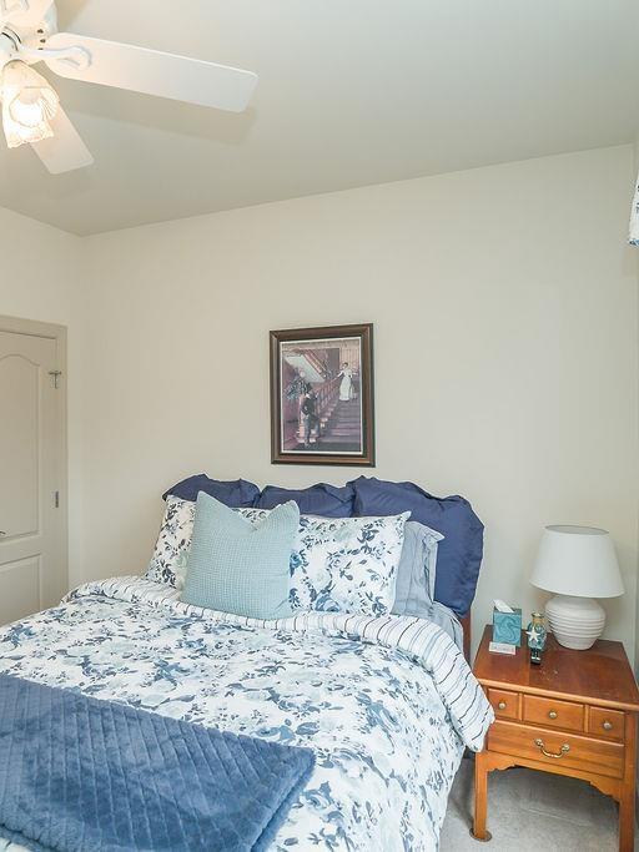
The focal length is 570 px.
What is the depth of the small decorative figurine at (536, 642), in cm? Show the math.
Edges: (536, 612), (536, 665)
Physical span ≈ 21.0 cm
Span in pixels = 665 − 612 = 53 px
Depth = focal length × physical span / span in pixels = 570 × 21.0 / 53 = 225.8 cm
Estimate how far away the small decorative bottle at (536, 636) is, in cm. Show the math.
Edges: (536, 612), (536, 665)
Physical span ≈ 21.0 cm
Span in pixels = 665 − 612 = 53 px
Depth = focal length × physical span / span in pixels = 570 × 21.0 / 53 = 225.8 cm
